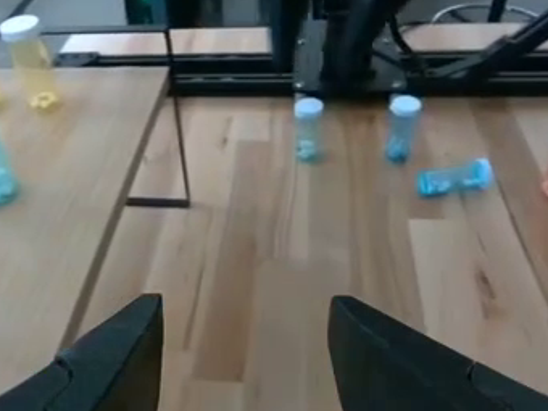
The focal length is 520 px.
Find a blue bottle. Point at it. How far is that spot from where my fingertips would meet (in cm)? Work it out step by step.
Where the fingertips would meet: pixel (256, 321), depth ≈ 11.0 cm
Blue bottle: pixel (471, 176), depth ≈ 48.2 cm
Forward = object depth - fingertip depth = 48.2 - 11.0 = 37.2 cm
Right of the fingertips ≈ 23.4 cm
Down from the fingertips ≈ -6.9 cm
Total distance = sqrt(forward^2 + right^2 + down^2) = sqrt(37.2^2 + 23.4^2 + (-6.9)^2) = 44.5 cm
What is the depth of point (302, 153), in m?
0.534
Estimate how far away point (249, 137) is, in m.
0.573
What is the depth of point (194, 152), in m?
0.563
